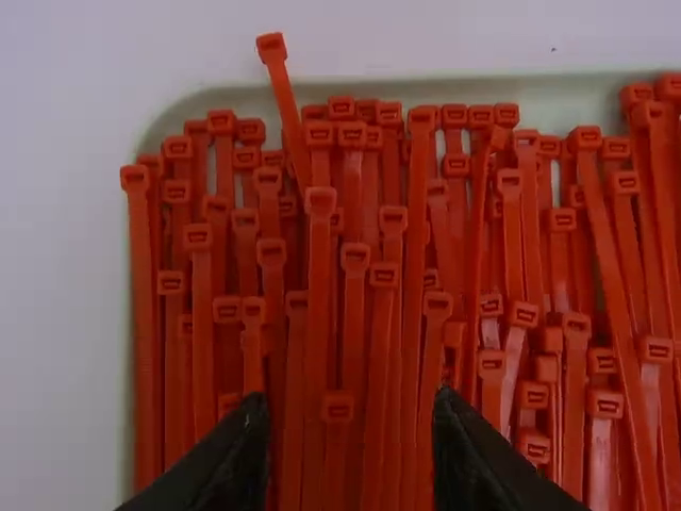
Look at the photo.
What distance separates the spot at <664, 258> from the camera? (in centimetres) Roughly is fine. Digits only. Answer: 13
Is the separation between the spot at <338, 466> and the camera under 6 centimeters? True or false? Answer: False
Checking: how far is the spot at <426, 203> from my camera right now? (in centimetres) Roughly is fine. Digits only. Answer: 14
what is distance of the spot at <280, 48> to the camera
(in centimetres) Roughly is fine. Digits only. Answer: 14
Is the spot at <70, 460> less than 6 centimeters away from where the picture was taken? True or false? Answer: False
